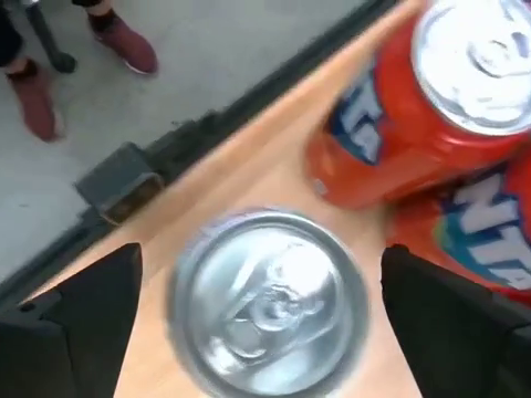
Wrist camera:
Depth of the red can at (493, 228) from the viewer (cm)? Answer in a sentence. The red can at (493, 228) sits about 14.3 cm away.
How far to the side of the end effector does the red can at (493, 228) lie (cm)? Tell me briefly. 9.5 cm to the right, approximately.
